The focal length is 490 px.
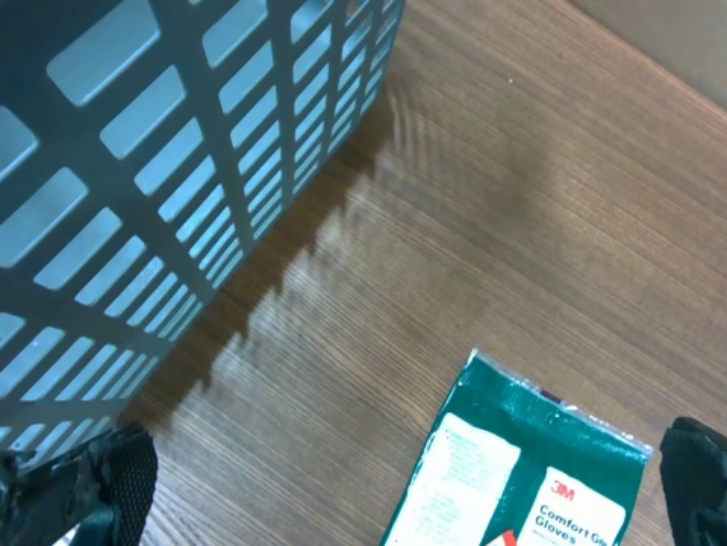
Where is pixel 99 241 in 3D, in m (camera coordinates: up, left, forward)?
(0.009, 0.078, 0.154)

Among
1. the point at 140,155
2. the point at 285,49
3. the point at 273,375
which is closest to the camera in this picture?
the point at 140,155

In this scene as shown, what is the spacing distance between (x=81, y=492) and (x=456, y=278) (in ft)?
0.96

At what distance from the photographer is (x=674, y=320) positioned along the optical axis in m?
0.34

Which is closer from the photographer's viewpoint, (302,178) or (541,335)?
(302,178)

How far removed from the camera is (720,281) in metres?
0.35

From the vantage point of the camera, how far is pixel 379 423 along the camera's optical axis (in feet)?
1.03

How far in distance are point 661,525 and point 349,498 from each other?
0.20 metres

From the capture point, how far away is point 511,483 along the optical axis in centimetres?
29.2

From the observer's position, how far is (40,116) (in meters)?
0.11

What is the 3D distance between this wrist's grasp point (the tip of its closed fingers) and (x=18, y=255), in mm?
105

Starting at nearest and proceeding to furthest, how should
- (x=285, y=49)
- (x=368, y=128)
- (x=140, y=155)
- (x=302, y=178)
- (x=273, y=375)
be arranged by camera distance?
(x=140, y=155) → (x=285, y=49) → (x=302, y=178) → (x=273, y=375) → (x=368, y=128)

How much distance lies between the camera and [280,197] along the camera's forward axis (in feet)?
0.95

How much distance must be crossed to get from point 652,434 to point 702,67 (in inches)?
12.45

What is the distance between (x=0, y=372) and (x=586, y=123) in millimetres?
410

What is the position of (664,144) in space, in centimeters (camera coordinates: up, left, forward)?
(10.9, -25.5, 39.2)

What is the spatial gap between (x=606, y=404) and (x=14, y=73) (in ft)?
1.14

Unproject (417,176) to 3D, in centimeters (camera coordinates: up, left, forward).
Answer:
(7.3, -4.1, 37.2)

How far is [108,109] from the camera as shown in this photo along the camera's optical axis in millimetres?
124

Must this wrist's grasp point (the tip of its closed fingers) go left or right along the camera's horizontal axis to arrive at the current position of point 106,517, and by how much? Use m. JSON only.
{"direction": "left", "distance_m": 0.051}

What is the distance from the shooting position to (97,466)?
8.1cm

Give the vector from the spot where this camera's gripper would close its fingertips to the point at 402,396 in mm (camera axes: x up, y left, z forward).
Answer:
(-47, -17, 225)

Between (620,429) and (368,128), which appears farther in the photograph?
(368,128)

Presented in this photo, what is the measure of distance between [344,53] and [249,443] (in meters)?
0.23

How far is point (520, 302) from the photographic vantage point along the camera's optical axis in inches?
13.53

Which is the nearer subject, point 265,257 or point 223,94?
point 223,94

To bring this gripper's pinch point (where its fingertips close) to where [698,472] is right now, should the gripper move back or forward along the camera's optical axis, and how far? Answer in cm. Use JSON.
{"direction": "back", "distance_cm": 2.0}
